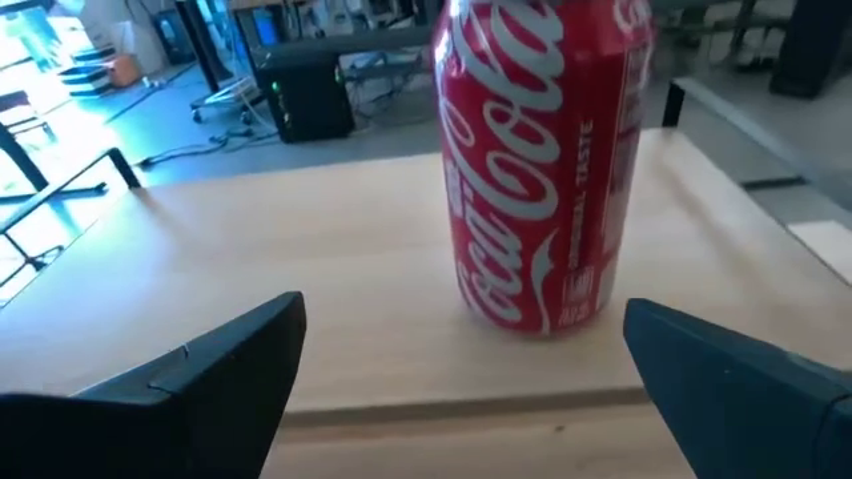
Question: How far is the red can from me, looking through this camera? A rough figure will do.
Answer: 123 millimeters

Question: need to line the fingers up with the red can, which way, left or right?
Answer: right

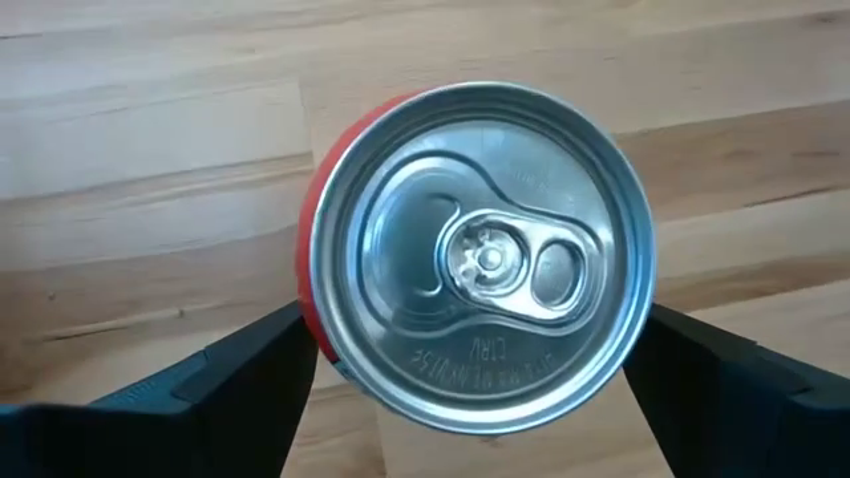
Question: How far is the silver pull-tab lid @ 480,259 from me, looking through this camera? A rough figure will do.
Answer: 83 millimeters

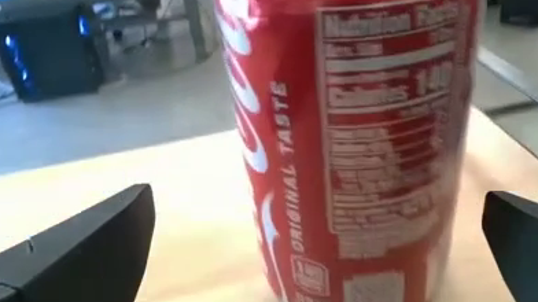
Question: How far is the red Coke can from me, looking through this camera? A rough figure will do.
Answer: 98 millimeters

